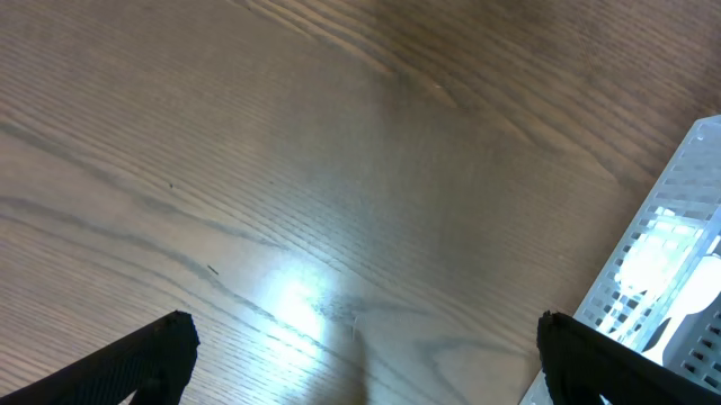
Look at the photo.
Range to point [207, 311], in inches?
13.7 in

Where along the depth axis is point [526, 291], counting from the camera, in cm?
34.1 cm

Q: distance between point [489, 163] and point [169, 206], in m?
0.296 m

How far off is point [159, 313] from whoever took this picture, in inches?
13.8 in

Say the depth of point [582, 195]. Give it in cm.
33.1 cm

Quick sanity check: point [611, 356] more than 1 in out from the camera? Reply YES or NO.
YES

